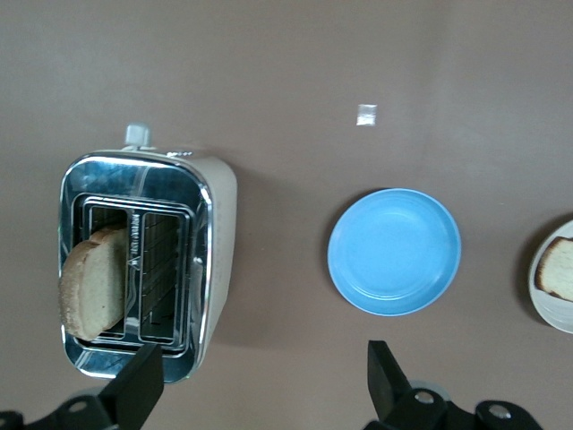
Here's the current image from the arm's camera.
Teleop here, how wide is the blue plate so I can set the jaws?
A: 10.0 centimeters B: 20.0 centimeters C: 40.0 centimeters D: 5.0 centimeters
B

Let me know the depth of the toaster.
A: 10.6 centimeters B: 6.0 centimeters C: 33.2 centimeters D: 18.8 centimeters
C

Any idea how far the toaster at 174,197 is from the blue plate at 395,246?
A: 34.2 centimeters B: 60.4 centimeters C: 19.4 centimeters D: 11.0 centimeters
A

